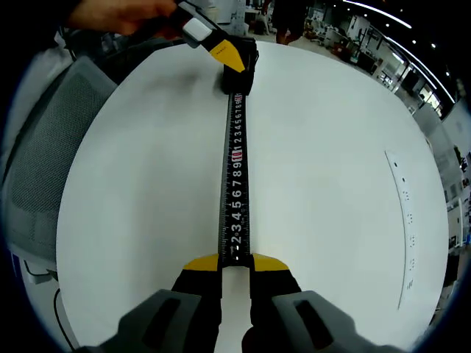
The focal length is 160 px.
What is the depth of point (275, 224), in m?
0.139
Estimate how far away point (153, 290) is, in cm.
10.7
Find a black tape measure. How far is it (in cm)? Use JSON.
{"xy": [234, 229], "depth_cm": 11.8}
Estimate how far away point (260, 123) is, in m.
0.186
